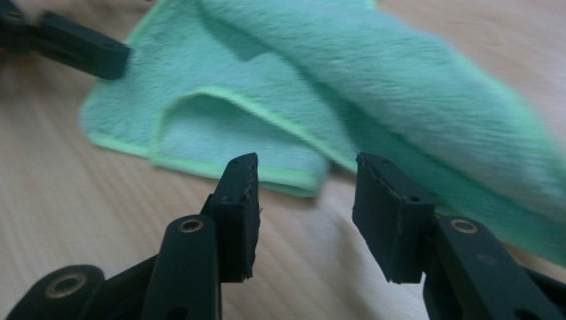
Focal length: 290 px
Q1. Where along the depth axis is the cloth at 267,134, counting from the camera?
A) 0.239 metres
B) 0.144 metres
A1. B

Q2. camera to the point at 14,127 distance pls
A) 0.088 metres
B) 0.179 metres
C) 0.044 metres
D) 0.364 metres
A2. B

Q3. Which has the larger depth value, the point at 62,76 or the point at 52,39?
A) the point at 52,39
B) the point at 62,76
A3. B

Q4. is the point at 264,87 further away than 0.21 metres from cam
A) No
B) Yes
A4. A

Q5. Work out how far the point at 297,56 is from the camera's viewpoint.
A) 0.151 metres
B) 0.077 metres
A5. A

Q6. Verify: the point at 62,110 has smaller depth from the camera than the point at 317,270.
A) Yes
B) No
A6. B

